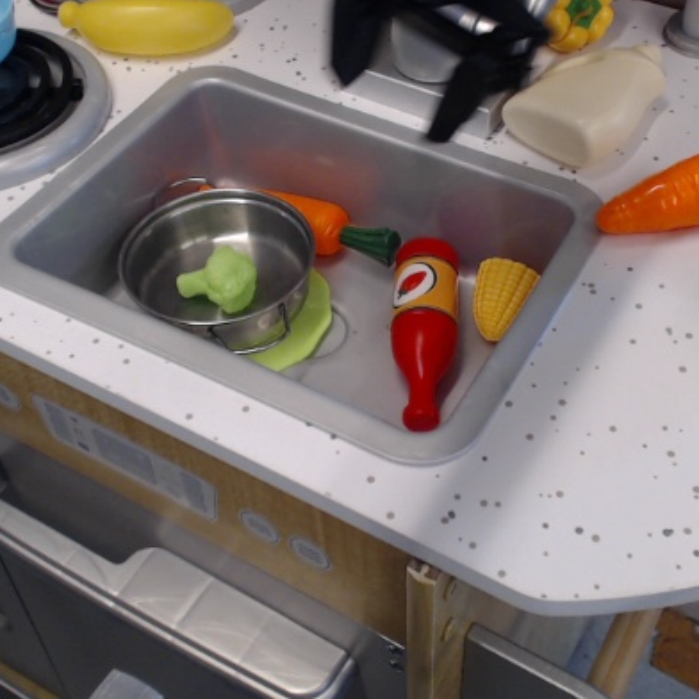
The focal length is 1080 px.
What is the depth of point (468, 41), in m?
0.436
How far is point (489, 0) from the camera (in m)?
0.426
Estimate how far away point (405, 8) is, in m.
0.441
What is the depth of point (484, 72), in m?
0.429
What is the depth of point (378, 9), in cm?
44.8
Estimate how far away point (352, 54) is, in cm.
45.9
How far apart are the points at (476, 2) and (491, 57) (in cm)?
2.2
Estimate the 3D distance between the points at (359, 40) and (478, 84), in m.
0.059
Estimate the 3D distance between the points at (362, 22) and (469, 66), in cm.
5.2
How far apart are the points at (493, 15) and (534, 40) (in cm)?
1.9
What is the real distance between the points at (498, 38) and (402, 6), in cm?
4.3
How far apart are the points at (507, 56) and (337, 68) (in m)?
0.076
